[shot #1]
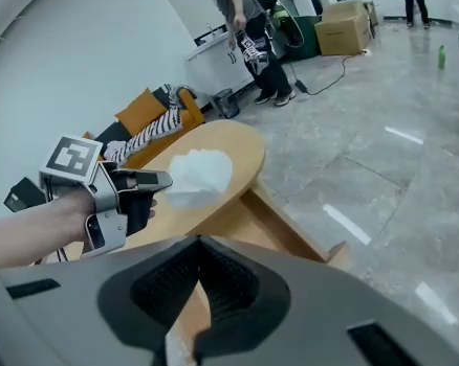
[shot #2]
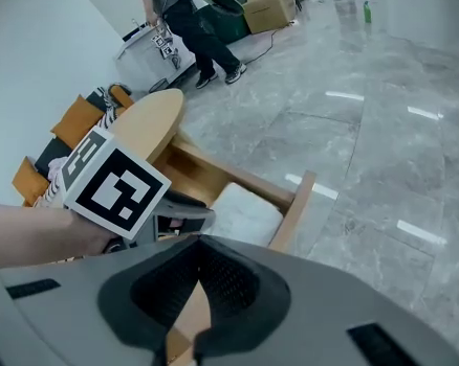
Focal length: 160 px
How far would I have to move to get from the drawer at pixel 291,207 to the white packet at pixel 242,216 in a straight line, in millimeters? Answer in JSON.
{"answer_mm": 72}
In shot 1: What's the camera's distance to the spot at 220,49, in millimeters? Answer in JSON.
{"answer_mm": 1316}
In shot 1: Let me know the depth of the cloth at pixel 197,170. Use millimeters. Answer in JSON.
{"answer_mm": 264}
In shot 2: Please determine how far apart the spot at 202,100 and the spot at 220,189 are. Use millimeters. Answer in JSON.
{"answer_mm": 1155}
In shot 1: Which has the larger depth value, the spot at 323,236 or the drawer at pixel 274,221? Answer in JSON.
{"answer": "spot at 323,236"}
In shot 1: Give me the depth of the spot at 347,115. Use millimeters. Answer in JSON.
{"answer_mm": 931}
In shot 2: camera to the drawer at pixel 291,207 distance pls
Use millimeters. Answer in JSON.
{"answer_mm": 207}
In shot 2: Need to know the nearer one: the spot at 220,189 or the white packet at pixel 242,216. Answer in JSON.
{"answer": "white packet at pixel 242,216"}
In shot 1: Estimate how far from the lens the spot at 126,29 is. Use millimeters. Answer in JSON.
{"answer_mm": 1046}
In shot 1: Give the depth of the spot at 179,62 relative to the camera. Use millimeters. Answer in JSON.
{"answer_mm": 1554}
